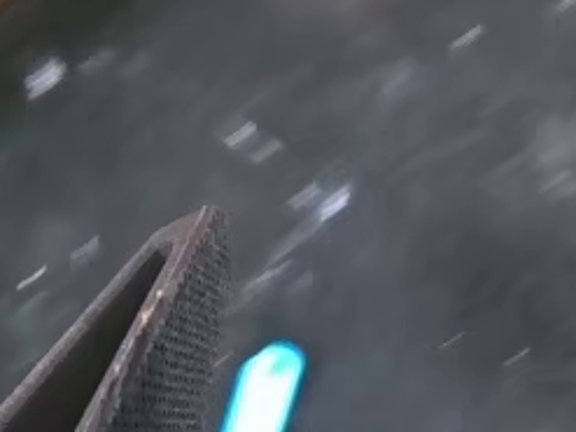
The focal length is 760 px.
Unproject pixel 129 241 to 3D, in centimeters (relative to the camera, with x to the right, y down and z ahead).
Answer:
(-4.7, 0.8, 24.8)

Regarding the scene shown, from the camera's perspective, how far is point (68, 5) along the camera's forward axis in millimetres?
236

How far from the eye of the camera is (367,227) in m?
0.246

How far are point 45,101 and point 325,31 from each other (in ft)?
0.277

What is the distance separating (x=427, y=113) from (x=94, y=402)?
0.567ft

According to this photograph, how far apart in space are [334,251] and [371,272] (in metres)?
0.014

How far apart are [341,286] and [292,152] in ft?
0.151

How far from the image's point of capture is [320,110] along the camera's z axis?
24.0cm

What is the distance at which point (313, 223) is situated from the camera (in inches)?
9.68

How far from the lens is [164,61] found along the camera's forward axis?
238mm

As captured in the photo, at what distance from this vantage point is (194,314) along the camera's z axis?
112mm

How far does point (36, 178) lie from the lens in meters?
0.245

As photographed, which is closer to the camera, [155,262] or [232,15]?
[155,262]

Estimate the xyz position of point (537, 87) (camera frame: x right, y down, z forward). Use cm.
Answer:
(8.1, -4.2, 23.8)

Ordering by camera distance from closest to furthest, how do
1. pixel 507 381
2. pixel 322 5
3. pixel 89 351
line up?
pixel 89 351 < pixel 322 5 < pixel 507 381

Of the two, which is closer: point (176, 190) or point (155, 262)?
point (155, 262)

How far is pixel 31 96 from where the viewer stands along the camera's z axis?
240 millimetres

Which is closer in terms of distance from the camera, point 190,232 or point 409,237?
point 190,232

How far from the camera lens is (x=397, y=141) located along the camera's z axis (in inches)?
9.50

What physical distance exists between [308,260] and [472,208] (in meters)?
0.056

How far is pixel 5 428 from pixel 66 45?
16.9 cm

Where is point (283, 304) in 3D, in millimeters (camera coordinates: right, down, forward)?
(-1, 29, 251)

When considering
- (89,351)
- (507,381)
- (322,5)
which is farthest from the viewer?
(507,381)
